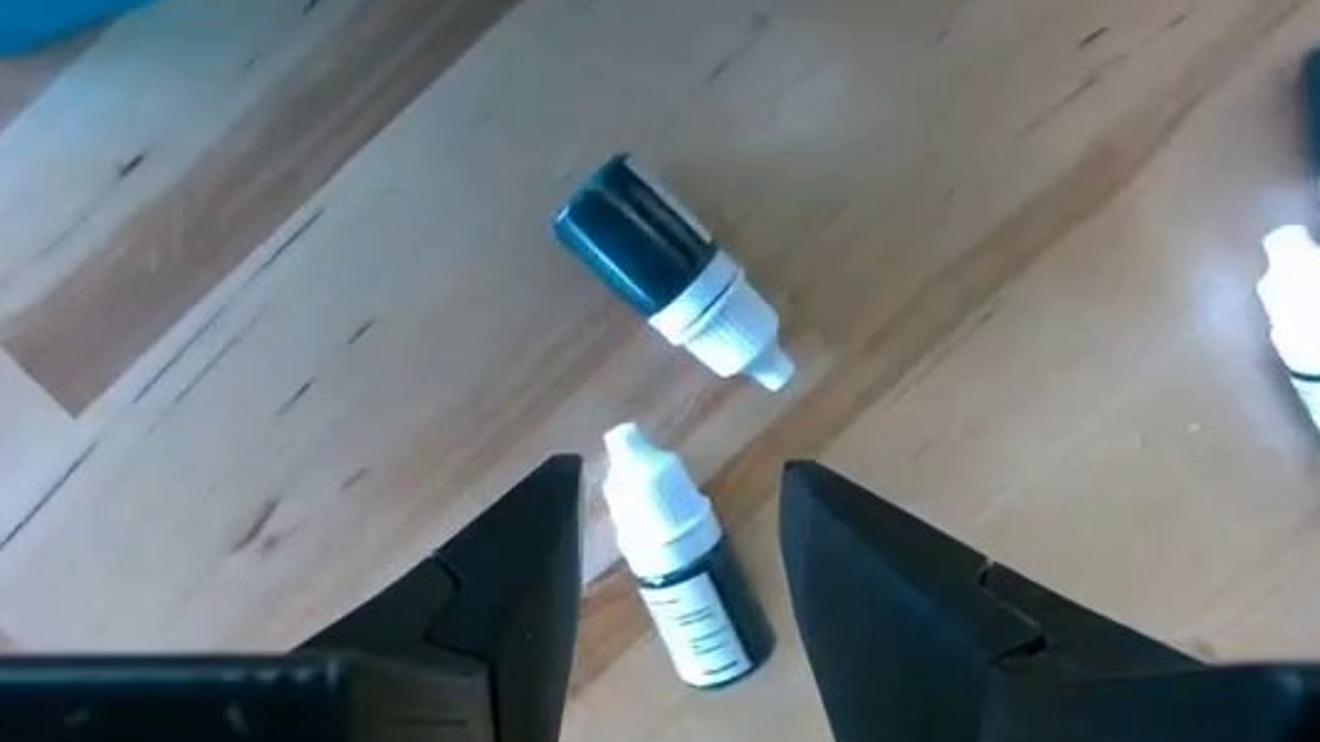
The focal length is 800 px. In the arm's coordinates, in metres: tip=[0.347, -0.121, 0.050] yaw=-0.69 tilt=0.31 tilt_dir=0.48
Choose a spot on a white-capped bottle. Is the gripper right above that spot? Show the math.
White-capped bottle: at (671, 575)
Going straight down, the gripper lands at: (658, 457)
Gap right in the image ~ 0.002 m
Gap up in the image ~ -0.022 m
Image right, in the arm's axes = (cos(yaw), sin(yaw)) = (cos(-0.69), sin(-0.69)) = (0.771, -0.637)
Image up, in the arm's axes = (-sin(yaw), cos(yaw)) = (0.637, 0.771)
Move = gap right * image right + gap up * image up = 0.002 * (0.771, -0.637) + (-0.022) * (0.637, 0.771) = (-0.012, -0.018) m
Goal = tip + move = (0.347, -0.121) + (-0.012, -0.018) = (0.335, -0.139) m
Length of the move = sqrt((-0.012)**2 + (-0.018)**2) = 0.022 m
Lined up (within 0.02 m)? 0.022 >= 0.02, so no
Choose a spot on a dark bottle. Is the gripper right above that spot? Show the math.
Dark bottle: at (663, 280)
Going straight down, the gripper lands at: (658, 457)
Gap right in the image ~ -0.001 m
Gap up in the image ~ 0.031 m
Image right, in the arm's axes = (cos(yaw), sin(yaw)) = (cos(-0.69), sin(-0.69)) = (0.771, -0.637)
Image up, in the arm's axes = (-sin(yaw), cos(yaw)) = (0.637, 0.771)
Move = gap right * image right + gap up * image up = -0.001 * (0.771, -0.637) + 0.031 * (0.637, 0.771) = (0.019, 0.025) m
Goal = tip + move = (0.347, -0.121) + (0.019, 0.025) = (0.366, -0.096) m
Length of the move = sqrt(0.019**2 + 0.025**2) = 0.031 m
Lined up (within 0.02 m)? 0.031 >= 0.02, so no
